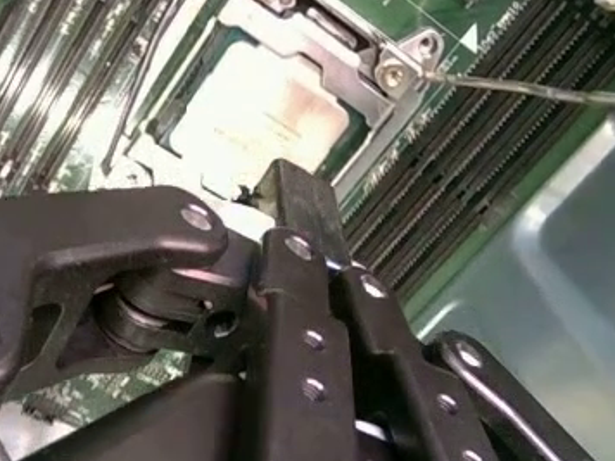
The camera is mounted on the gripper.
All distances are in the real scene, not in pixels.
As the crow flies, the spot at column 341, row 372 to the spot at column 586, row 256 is 14.4 centimeters.
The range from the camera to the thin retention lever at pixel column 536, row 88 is 16.4 centimeters.
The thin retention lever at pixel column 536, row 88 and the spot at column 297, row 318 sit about 9.7 centimeters from each other.
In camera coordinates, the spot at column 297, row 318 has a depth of 9.7 centimeters.
